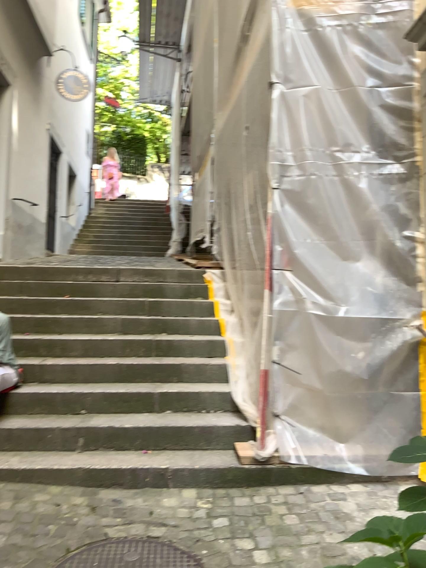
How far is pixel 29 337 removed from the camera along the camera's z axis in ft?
13.1

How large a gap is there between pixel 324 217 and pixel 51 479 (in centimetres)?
229

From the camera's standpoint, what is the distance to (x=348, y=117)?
306 cm

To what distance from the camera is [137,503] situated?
2.56 meters

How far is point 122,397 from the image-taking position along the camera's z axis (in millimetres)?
3465

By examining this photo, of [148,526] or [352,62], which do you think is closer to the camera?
[148,526]

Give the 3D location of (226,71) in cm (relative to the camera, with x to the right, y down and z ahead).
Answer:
(12, -209, 471)

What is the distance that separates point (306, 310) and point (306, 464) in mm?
926

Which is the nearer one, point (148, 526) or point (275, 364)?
point (148, 526)

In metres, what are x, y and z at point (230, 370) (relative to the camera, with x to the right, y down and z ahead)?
(0.13, 0.70, 3.79)

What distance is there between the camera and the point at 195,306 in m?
4.88

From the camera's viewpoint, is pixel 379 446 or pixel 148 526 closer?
pixel 148 526

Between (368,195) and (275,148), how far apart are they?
672mm

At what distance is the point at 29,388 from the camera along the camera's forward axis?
11.5 ft

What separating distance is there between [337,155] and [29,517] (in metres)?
2.72

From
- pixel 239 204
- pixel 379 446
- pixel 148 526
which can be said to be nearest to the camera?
pixel 148 526

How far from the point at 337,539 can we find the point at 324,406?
860mm

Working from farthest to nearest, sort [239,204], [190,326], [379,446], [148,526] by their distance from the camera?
[190,326]
[239,204]
[379,446]
[148,526]

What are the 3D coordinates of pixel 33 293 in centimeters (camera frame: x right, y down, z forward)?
(-180, 11, 474)

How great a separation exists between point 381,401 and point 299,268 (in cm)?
95

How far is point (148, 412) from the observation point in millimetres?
3291

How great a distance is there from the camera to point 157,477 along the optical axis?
2799mm

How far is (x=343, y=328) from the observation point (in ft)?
9.57
